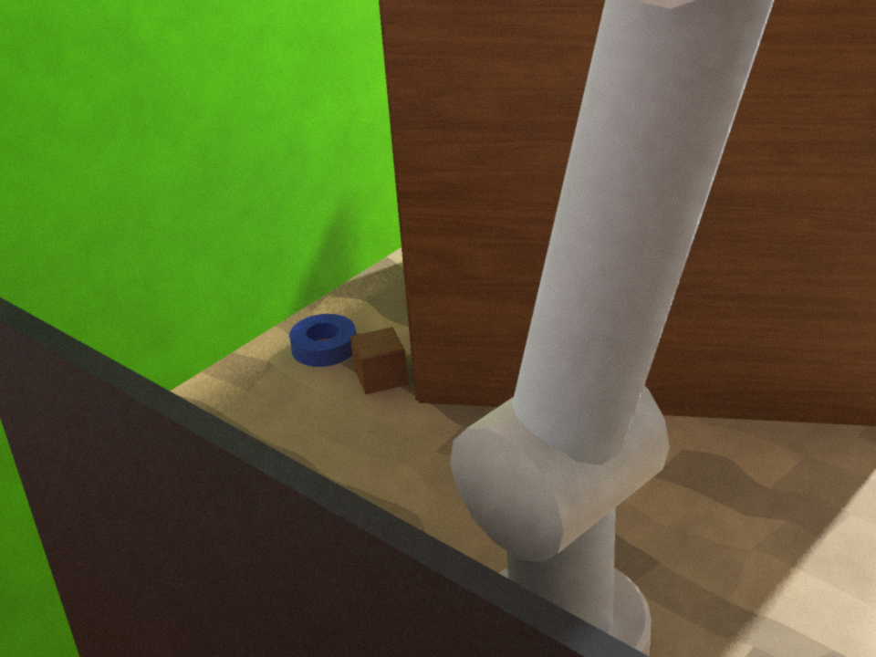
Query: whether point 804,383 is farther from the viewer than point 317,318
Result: No
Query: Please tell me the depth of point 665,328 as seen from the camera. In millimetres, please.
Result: 1027 millimeters
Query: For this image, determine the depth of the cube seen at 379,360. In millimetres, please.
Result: 1114 millimeters
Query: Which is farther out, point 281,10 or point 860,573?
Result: Point 281,10
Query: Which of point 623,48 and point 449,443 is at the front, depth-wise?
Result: Point 623,48
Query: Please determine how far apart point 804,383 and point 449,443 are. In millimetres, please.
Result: 307 millimeters
